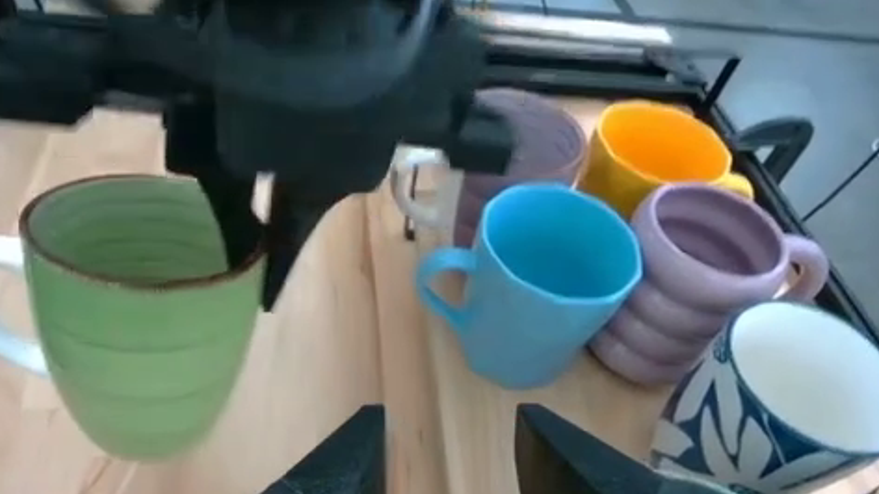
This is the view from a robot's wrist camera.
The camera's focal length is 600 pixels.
(1) What's the spatial distance between the ribbed purple mug seen at <708, 273> and the white leaf-patterned mug seen at <803, 394>?
Solution: That's roughly 7.3 centimeters.
(2) From this photo, how wide is the bright blue mug seen at <556, 279>?
Solution: Looks like 11.7 centimeters.
(3) Ranking the ribbed purple mug seen at <708, 273> and the orange mug seen at <656, 151> by distance from the camera, which comes out farther?
Solution: The orange mug is farther.
